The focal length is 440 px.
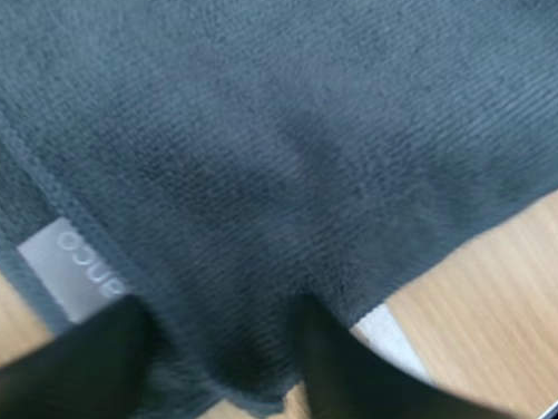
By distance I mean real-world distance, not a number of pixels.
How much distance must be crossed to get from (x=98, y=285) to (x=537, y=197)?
134 millimetres

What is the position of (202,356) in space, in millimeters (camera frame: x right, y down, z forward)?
(-20, 38, 112)

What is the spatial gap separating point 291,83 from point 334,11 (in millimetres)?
30

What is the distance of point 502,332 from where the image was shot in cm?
15.6

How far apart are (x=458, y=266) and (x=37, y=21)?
0.484 feet

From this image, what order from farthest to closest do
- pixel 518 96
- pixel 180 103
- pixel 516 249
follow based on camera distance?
pixel 516 249
pixel 518 96
pixel 180 103

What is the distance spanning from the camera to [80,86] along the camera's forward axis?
109 millimetres

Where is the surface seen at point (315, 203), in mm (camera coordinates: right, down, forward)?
(10, -2, 122)

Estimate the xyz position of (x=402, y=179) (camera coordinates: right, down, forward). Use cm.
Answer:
(3.6, -0.9, 12.7)

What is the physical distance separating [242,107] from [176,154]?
22 mm

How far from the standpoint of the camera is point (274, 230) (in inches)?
4.68

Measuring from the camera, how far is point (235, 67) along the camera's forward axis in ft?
0.394

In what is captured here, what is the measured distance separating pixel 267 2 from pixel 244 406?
114 mm

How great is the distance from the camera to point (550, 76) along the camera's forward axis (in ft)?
0.451

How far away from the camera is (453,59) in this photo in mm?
133

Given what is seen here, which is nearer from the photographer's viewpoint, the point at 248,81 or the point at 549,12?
the point at 248,81

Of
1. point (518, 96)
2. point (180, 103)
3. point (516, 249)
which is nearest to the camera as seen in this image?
point (180, 103)

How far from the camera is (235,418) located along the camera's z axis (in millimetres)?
131

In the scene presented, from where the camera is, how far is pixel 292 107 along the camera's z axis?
12.2 cm

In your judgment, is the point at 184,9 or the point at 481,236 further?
the point at 481,236

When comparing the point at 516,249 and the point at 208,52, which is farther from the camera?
the point at 516,249

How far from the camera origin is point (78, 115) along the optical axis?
10.8 cm

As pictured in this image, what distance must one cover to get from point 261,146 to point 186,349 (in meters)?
0.057
